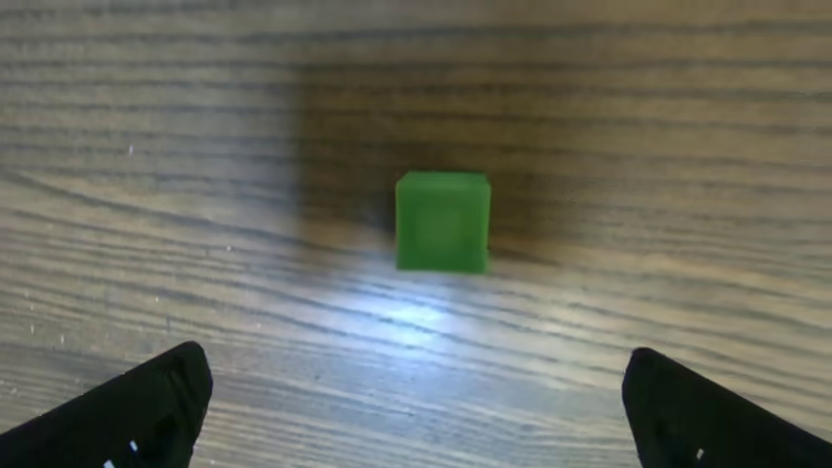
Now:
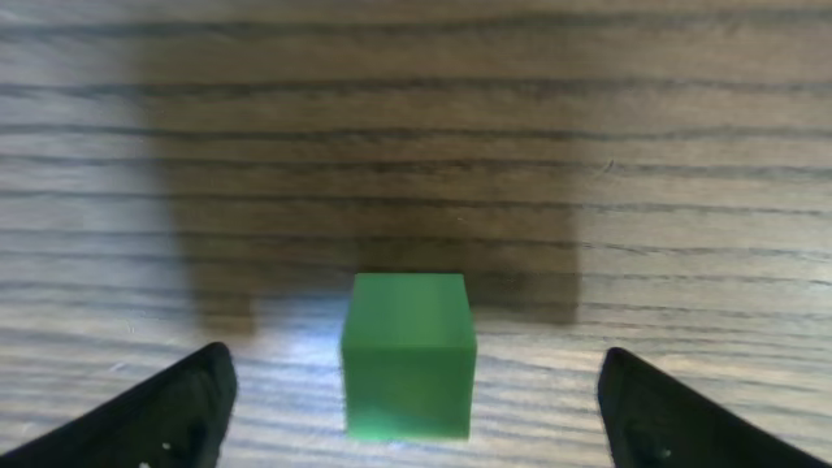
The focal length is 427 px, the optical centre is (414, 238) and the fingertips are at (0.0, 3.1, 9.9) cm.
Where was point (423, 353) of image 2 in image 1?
[453, 194]
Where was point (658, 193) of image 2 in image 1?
[627, 109]
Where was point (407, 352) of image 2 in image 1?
[442, 194]
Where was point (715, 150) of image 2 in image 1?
[667, 77]
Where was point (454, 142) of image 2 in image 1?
[479, 71]
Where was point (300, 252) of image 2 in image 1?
[370, 155]
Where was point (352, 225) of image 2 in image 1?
[406, 134]
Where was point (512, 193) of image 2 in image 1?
[519, 108]
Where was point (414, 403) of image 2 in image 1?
[446, 241]
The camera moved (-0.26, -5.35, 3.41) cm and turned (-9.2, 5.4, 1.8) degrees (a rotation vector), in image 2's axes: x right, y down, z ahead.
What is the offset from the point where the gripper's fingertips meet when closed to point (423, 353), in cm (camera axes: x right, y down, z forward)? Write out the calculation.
Same point in image 1: (453, 194)
Lens distortion: small
Without the rotation = (453, 194) rotated by (9.2, -5.4, -1.8) degrees = (411, 123)
Disparity in y = 123 - 353 = -230 px
Pixels from centre = 123 - 238 = -115 px
Depth = (focal length * move down - pixels from centre * move ahead) / disparity = (427 * (-5.35) - (-115) * 3.41) / (-230) = (-2284.45 - (-392.15)) / (-230) = -1892.3 / (-230) = 8.2 cm
Right of the camera = (x - centre x) * depth / focal length = (423 - 414) * 8.2 / 427 = 0.2 cm
Down from the camera = (y - centre y) * depth / focal length = (353 - 238) * 8.2 / 427 = 2.2 cm
Offset = (right, down, depth) - fingertips = (0.2, 2.2, 8.2) - (0.0, 3.1, 9.9) = (0.2, -0.9, -1.7) cm
If I closed now, would that point be between the fingertips? maybe
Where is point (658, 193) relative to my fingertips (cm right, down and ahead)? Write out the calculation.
Same point in image 1: (627, 109)
Lens distortion: small
Without the rotation = (627, 109) rotated by (9.2, -5.4, -1.8) degrees = (585, 31)
Disparity in y = 31 - 193 = -162 px
Pixels from centre = 31 - 238 = -207 px
Depth = (focal length * move down - pixels from centre * move ahead) / disparity = (427 * (-5.35) - (-207) * 3.41) / (-162) = (-2284.45 - (-705.87)) / (-162) = -1578.58 / (-162) = 9.7 cm
Right of the camera = (x - centre x) * depth / focal length = (658 - 414) * 9.7 / 427 = 5.5 cm
Down from the camera = (y - centre y) * depth / focal length = (193 - 238) * 9.7 / 427 = -1.0 cm
Offset = (right, down, depth) - fingertips = (5.5, -1.0, 9.7) - (0.0, 3.1, 9.9) = (5.5, -4.1, -0.2) cm
If I closed now, would that point be between the fingertips? no
